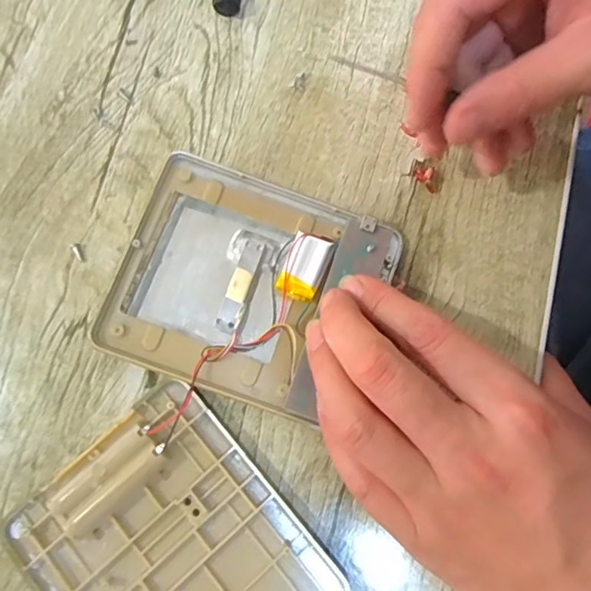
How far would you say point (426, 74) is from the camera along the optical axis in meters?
0.206

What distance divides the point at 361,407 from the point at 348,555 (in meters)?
0.078

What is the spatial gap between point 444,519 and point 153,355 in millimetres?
145

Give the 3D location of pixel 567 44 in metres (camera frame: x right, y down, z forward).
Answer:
(0.102, -0.094, 0.190)

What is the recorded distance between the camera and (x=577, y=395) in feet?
0.800

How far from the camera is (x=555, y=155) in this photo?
0.272 meters

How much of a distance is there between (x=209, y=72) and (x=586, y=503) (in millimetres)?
273

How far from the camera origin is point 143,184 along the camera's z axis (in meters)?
0.283

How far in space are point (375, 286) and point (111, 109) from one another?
0.178 metres

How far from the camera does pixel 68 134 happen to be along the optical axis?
11.44 inches

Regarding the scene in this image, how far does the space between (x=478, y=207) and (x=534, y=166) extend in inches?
1.50

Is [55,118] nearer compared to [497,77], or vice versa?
[497,77]

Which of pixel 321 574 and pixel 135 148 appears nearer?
pixel 321 574

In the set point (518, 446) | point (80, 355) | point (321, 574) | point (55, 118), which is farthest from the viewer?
point (55, 118)

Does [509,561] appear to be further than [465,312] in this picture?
No

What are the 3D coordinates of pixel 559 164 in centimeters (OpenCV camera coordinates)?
(14.0, -6.9, 27.1)

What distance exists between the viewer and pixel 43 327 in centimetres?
27.0

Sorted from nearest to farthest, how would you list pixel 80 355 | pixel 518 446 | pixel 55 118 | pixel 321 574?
1. pixel 518 446
2. pixel 321 574
3. pixel 80 355
4. pixel 55 118

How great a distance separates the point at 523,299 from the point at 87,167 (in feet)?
0.779

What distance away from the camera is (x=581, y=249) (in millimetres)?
377

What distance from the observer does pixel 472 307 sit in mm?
258

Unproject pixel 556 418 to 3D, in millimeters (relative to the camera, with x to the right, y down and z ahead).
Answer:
(97, 46, 195)

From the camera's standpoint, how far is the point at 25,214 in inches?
11.14
